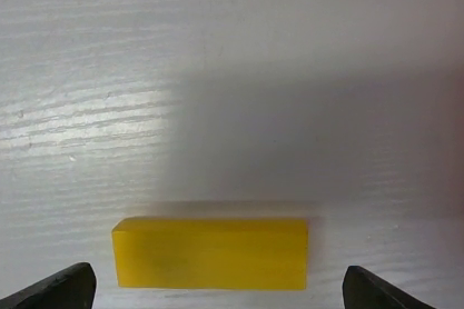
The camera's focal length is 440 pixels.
1. Could you tell me how far to the left or right the yellow bar at pixel x=242, y=255 is from the fingers?
right 0.009 m
2. How far in front of the tool tip does the yellow bar at pixel x=242, y=255 sit along the gripper's axis, ignoring sideways offset?
0.015 m
